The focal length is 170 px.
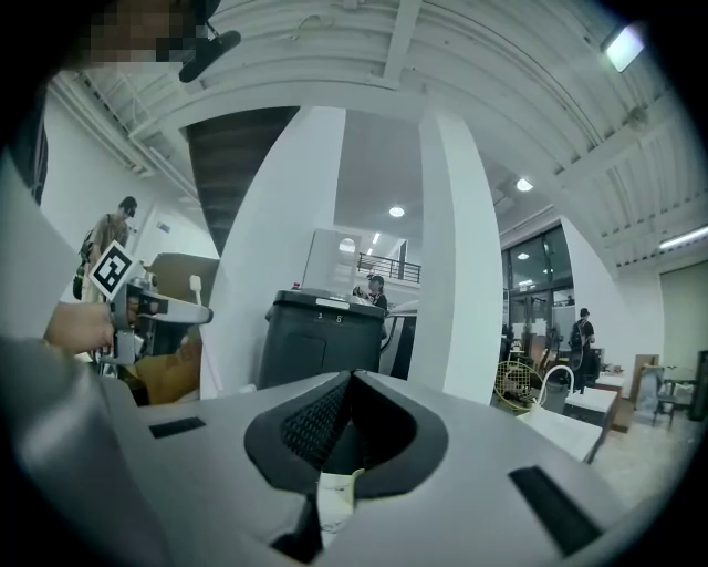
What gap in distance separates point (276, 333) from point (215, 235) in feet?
7.300

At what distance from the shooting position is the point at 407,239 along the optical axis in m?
6.769

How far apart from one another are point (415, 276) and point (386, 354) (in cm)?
604.8

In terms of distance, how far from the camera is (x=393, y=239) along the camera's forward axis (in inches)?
269.24

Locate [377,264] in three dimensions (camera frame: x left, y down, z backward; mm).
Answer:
(-887, -774, -6513)

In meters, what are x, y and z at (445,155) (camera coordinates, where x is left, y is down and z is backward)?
(-0.370, -0.528, -0.537)

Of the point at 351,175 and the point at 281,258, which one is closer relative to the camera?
the point at 281,258

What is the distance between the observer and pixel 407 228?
6214 mm

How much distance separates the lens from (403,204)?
5.103 m

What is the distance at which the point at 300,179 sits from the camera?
3.576 feet

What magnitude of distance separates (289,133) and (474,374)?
4.707 feet

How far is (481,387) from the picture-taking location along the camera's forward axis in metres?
0.382

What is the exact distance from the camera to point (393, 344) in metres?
0.993

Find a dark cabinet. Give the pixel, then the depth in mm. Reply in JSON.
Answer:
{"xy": [322, 333], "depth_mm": 663}

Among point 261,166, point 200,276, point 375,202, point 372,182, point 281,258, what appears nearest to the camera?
point 200,276

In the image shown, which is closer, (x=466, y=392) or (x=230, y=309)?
(x=466, y=392)

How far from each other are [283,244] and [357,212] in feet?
17.048

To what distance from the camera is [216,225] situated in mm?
1774

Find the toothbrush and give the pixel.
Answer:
(197, 291)
